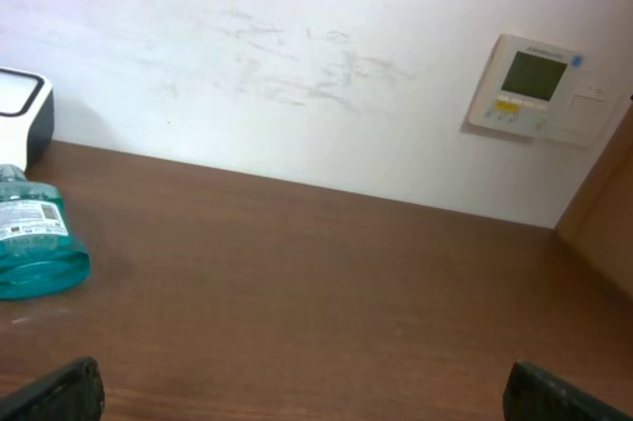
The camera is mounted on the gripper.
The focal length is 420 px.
the teal bottle left/right from fingers:
left 0.204 m
depth at the teal bottle:
0.309 m
